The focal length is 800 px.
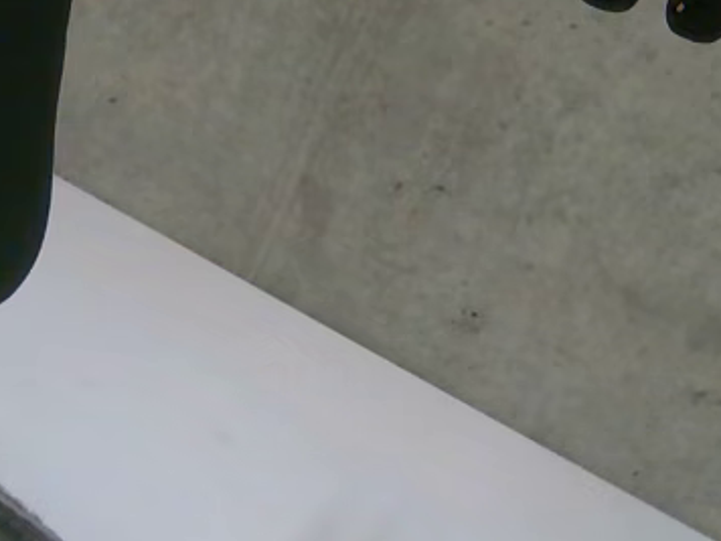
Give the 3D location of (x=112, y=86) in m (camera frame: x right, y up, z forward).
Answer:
(-0.252, 0.188, 0.802)

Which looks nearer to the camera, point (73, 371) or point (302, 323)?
point (73, 371)

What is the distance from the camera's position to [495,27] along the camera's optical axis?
0.67 metres

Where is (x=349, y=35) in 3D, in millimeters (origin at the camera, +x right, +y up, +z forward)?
(-10, 215, 715)

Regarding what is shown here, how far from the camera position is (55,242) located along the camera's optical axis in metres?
0.69

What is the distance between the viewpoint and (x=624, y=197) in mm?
665

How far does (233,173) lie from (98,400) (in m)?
0.32

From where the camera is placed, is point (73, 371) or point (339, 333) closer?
point (73, 371)

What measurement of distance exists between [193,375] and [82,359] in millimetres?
79

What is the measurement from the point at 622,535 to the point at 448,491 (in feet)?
0.52

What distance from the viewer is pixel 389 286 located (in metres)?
0.75

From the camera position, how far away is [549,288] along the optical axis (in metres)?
0.70

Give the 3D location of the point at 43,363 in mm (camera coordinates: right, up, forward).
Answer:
(-201, -58, 516)

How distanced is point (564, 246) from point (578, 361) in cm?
10.2

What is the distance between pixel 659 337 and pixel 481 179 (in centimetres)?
20.2

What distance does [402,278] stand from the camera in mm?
741

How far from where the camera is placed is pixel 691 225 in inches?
25.67

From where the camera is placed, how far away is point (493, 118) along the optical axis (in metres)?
0.69

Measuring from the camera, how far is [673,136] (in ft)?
2.11

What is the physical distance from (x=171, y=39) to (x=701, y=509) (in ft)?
2.13
